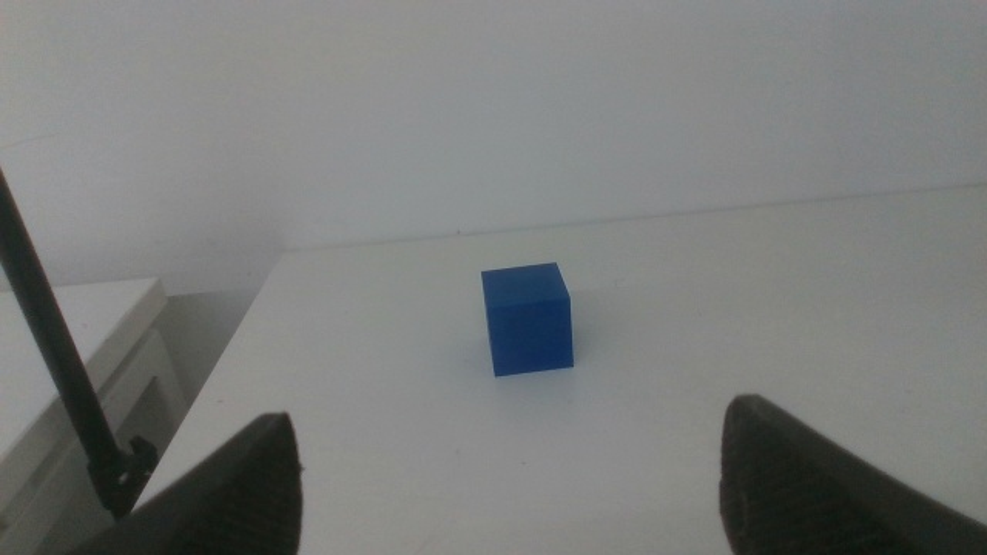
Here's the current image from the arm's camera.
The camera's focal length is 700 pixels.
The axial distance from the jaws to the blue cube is 28 centimetres.
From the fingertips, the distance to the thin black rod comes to 39 centimetres.
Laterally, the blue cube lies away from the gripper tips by 2 centimetres to the right.
